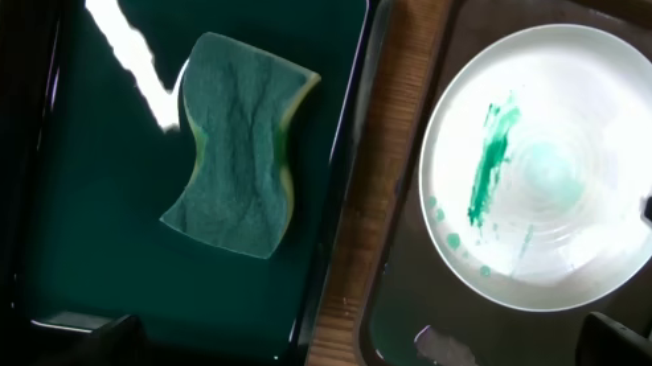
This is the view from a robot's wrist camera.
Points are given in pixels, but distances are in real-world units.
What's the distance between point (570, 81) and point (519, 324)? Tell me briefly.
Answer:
About 173mm, straight-line.
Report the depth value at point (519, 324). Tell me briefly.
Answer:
About 295mm from the camera.
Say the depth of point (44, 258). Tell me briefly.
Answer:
275mm, roughly.
